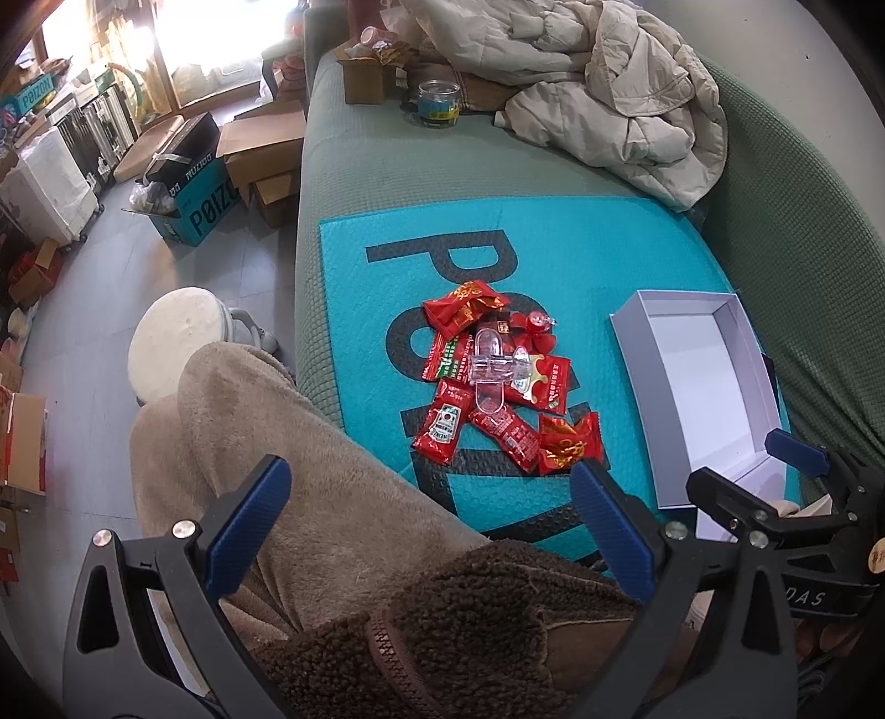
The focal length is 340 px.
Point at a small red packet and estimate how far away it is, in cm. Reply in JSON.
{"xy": [502, 425], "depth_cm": 29.4}
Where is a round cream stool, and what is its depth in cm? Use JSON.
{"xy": [188, 318], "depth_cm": 55.7}
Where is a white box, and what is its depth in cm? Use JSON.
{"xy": [696, 368], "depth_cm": 34.0}
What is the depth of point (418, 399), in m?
0.307
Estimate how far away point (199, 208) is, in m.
1.028
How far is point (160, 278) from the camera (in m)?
1.044
